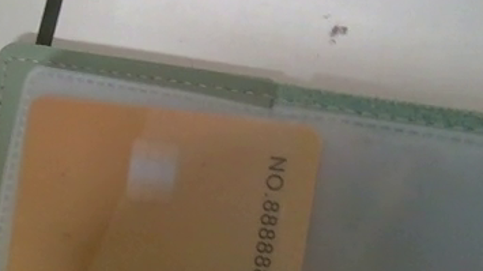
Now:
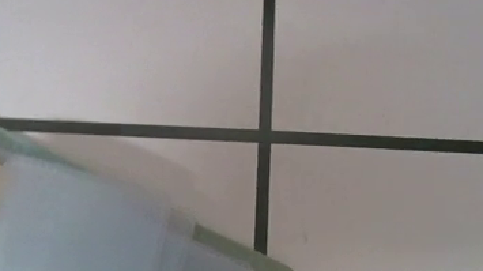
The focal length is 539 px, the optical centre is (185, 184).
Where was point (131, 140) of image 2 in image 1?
out of view
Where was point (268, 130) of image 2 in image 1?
out of view
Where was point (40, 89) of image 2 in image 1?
out of view
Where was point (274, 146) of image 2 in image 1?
out of view
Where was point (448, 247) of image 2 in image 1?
out of view
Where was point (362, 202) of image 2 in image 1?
out of view
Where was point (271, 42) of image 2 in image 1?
out of view
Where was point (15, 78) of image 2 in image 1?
out of view
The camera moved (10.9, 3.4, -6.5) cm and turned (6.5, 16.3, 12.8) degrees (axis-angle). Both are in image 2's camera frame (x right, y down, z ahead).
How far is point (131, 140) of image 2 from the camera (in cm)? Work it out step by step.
Same point in image 1: out of view, so can't triangulate
Depth by eye ≈ 16.3 cm
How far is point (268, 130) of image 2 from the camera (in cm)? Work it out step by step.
Same point in image 1: out of view, so can't triangulate
Depth by eye ≈ 16.3 cm
